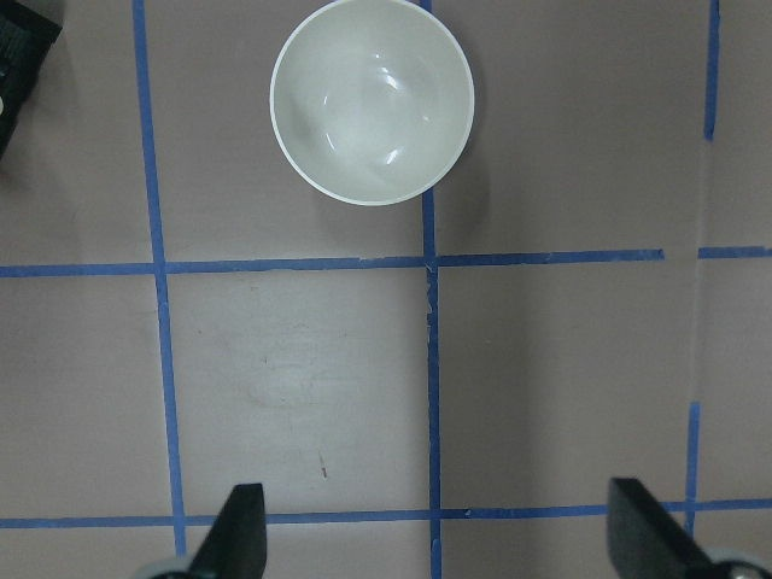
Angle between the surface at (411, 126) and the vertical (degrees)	82
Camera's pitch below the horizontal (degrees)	82
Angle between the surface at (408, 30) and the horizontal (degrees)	52
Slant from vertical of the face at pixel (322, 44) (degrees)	36
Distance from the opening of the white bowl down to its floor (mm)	45
